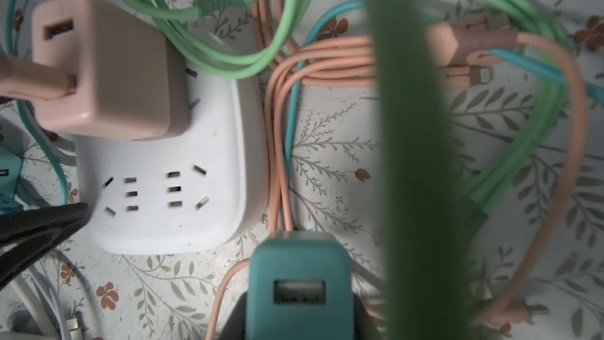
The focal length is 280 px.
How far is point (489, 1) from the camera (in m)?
0.121
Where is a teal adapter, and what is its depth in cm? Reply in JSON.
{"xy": [300, 308], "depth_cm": 6.7}
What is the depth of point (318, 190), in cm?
14.4
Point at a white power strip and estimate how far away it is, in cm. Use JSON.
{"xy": [176, 194], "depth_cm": 13.1}
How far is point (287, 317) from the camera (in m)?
0.067
